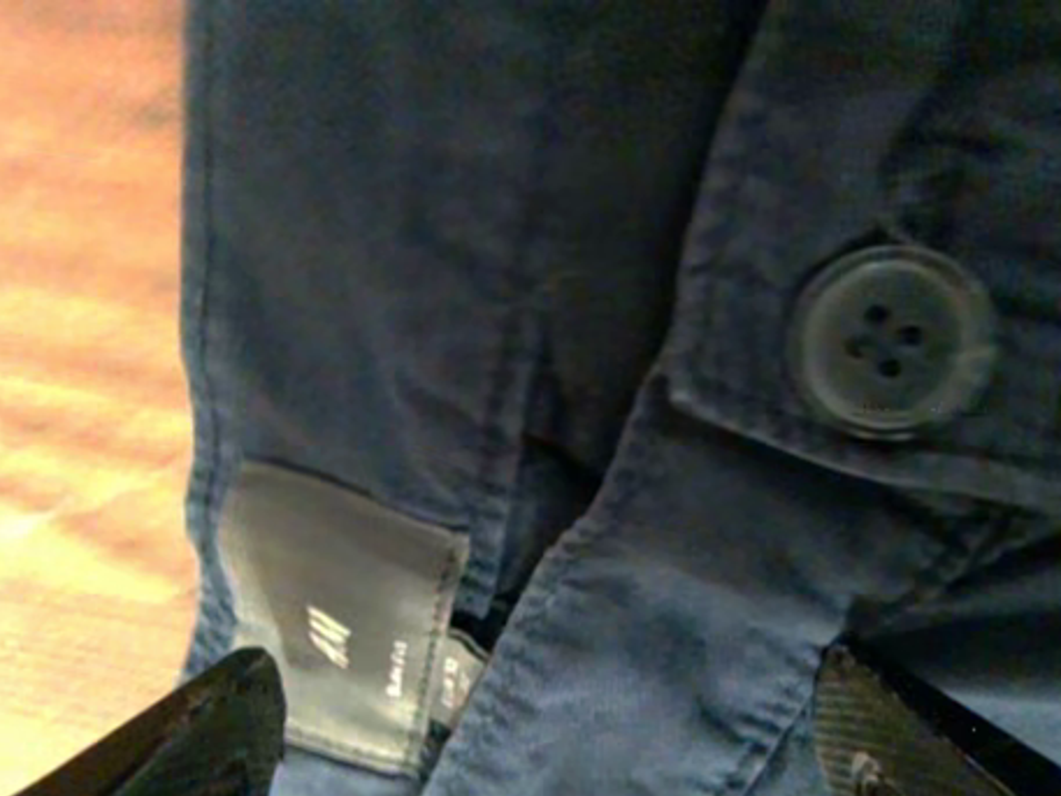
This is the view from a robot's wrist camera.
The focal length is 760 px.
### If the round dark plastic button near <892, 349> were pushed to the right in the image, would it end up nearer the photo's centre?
no

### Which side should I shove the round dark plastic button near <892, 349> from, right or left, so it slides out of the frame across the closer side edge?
left

